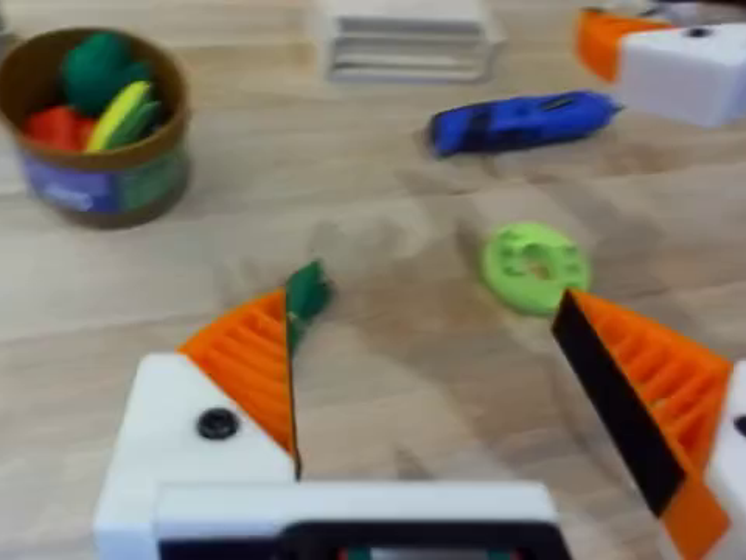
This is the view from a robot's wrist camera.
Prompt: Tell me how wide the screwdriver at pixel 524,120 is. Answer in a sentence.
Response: The width across the screwdriver at pixel 524,120 works out to 5.0 cm.

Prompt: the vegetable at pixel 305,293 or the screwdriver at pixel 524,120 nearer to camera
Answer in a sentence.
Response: Of the vegetable at pixel 305,293 and the screwdriver at pixel 524,120, nearest the camera position is the vegetable.

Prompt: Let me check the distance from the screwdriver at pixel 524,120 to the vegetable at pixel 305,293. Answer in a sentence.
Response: The distance from the screwdriver at pixel 524,120 to the vegetable at pixel 305,293 is 29.8 cm.

